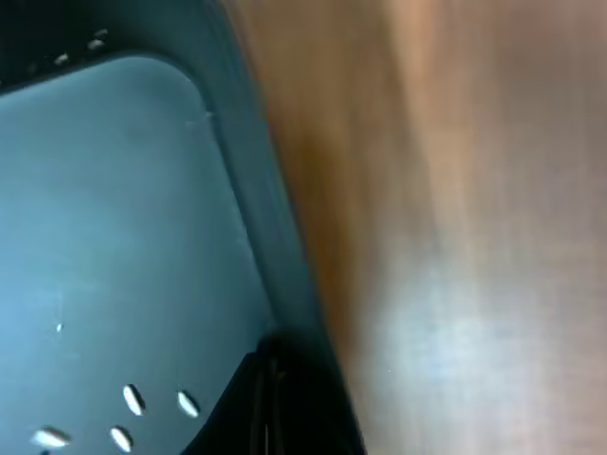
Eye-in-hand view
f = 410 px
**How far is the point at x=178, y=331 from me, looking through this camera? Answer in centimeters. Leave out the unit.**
10.2

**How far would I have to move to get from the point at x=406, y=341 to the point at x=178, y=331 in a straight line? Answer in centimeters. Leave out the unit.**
5.7

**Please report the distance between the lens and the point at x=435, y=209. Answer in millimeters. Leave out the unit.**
99

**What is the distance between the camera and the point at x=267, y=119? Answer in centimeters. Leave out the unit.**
9.5

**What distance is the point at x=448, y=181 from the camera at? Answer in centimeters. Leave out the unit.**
9.8

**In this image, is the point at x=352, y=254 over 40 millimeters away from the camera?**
Yes

